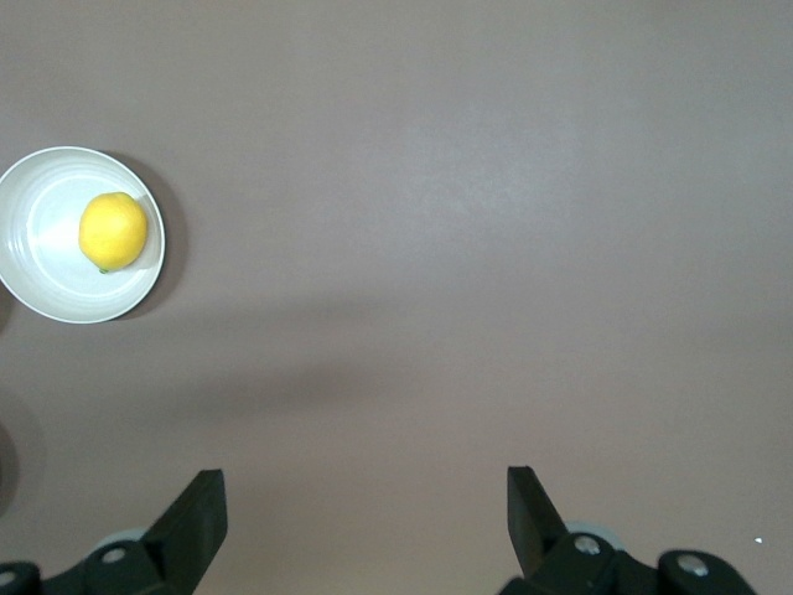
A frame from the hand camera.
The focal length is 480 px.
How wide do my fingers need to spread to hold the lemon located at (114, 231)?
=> 7.7 centimetres
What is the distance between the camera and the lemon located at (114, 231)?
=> 49.9 centimetres
